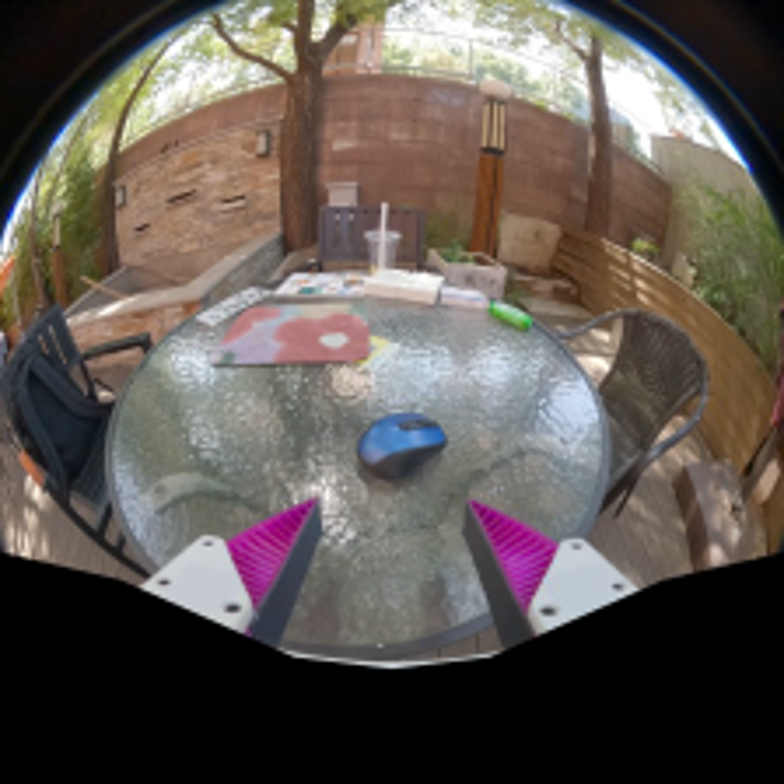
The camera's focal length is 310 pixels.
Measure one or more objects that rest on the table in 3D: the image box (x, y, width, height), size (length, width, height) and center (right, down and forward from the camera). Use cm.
blue computer mouse: [357, 413, 91, 67]; [7.9, 5.2, 3.1]; [0.8, 5.3, 29.6] cm

